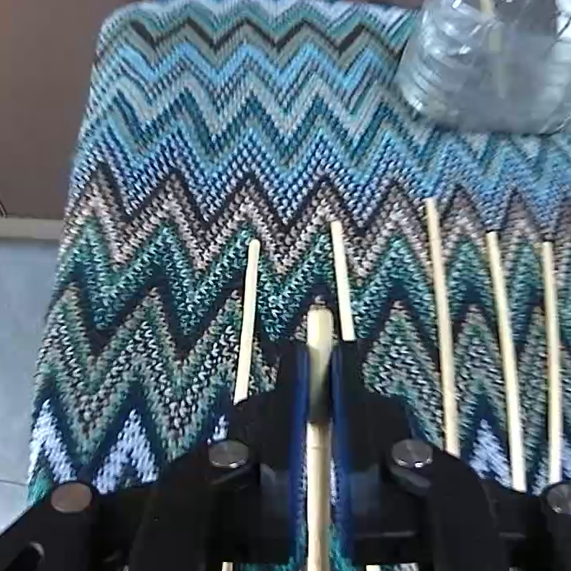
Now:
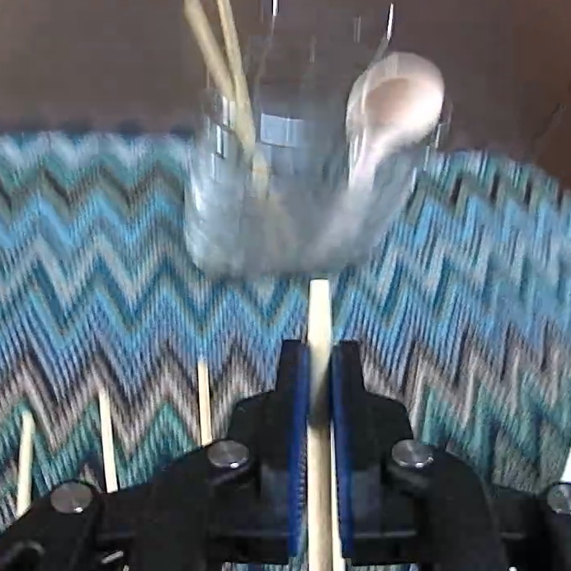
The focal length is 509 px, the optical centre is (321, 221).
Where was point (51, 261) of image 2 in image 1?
[267, 98]
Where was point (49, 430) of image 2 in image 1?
[277, 258]
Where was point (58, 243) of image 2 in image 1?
[272, 82]
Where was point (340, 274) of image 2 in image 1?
[539, 138]
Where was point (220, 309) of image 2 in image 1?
[441, 153]
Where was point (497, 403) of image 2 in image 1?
out of view
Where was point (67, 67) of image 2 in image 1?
out of view
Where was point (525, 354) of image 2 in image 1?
out of view
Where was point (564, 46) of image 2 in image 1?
out of view
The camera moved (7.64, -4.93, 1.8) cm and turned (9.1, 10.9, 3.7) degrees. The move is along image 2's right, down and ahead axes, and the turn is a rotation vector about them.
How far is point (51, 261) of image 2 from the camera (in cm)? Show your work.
In image 1: (267, 98)
Lens distortion: too large to triangulate
Depth: about 29.5 cm
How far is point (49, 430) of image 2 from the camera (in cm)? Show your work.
In image 1: (277, 258)
Lens distortion: too large to triangulate
Depth: about 22.7 cm
